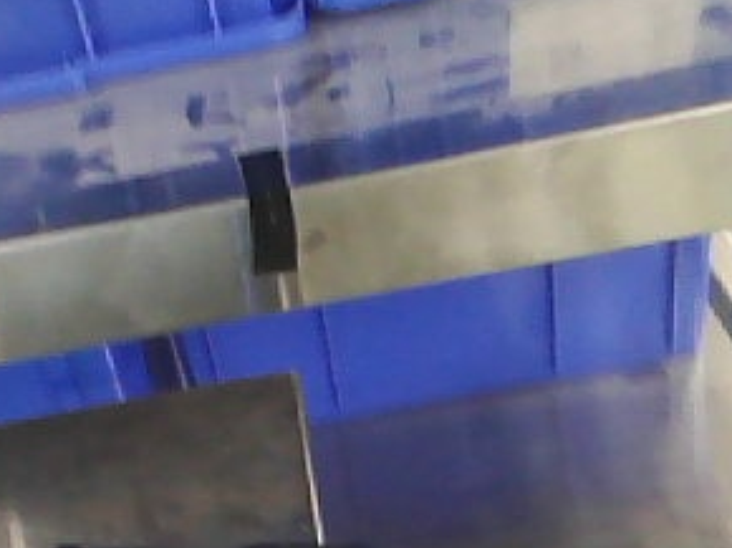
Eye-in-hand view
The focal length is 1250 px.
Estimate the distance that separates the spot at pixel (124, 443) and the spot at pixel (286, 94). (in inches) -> About 7.1 inches
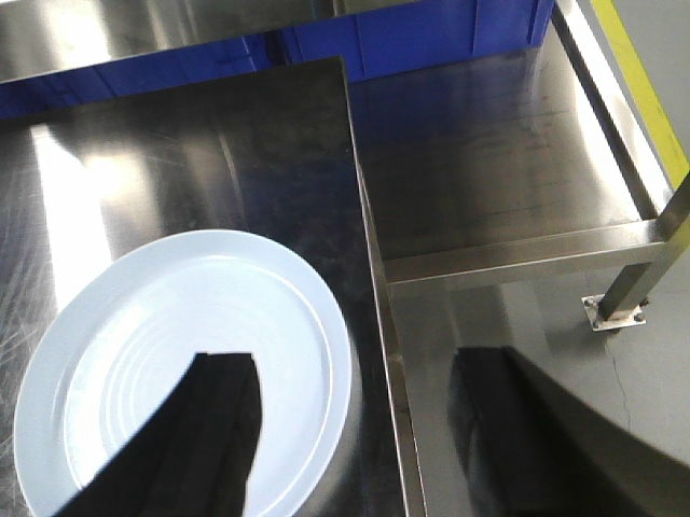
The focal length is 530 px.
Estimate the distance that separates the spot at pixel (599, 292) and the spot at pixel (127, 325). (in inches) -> About 41.0 inches
